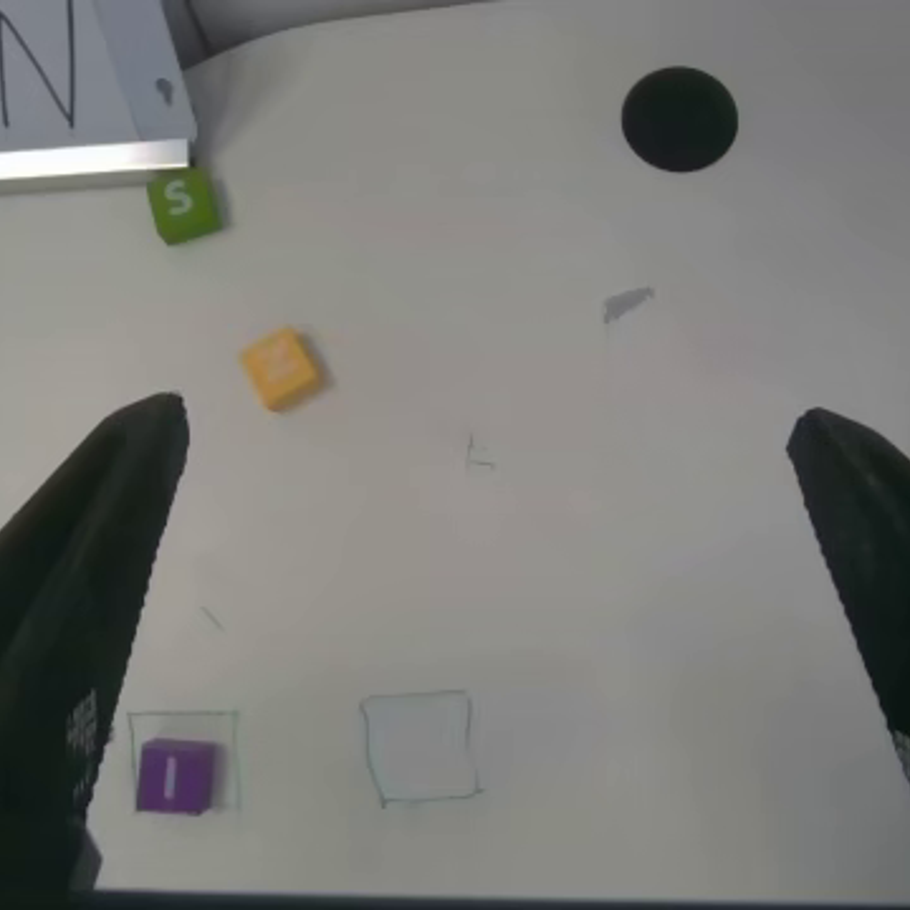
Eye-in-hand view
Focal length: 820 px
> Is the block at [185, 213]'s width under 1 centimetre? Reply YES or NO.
NO
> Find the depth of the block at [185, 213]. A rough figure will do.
16 inches
